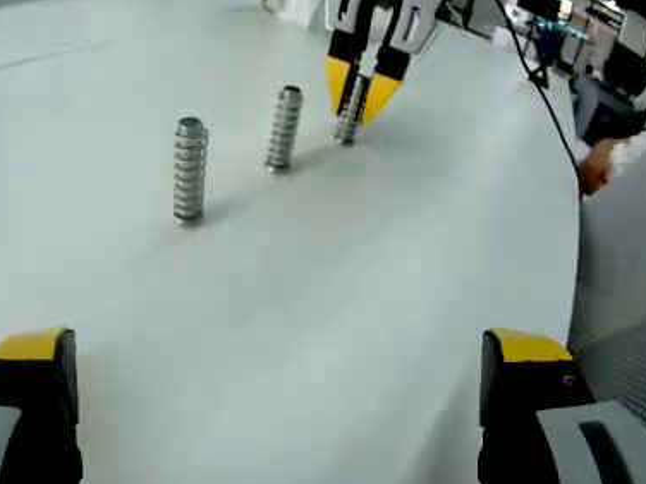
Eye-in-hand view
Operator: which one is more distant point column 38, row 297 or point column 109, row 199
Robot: point column 109, row 199
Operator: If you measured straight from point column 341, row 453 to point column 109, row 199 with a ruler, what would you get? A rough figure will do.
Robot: 18 centimeters
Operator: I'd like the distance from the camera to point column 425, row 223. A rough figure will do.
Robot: 24 centimeters
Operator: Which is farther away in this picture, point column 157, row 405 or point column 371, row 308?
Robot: point column 371, row 308
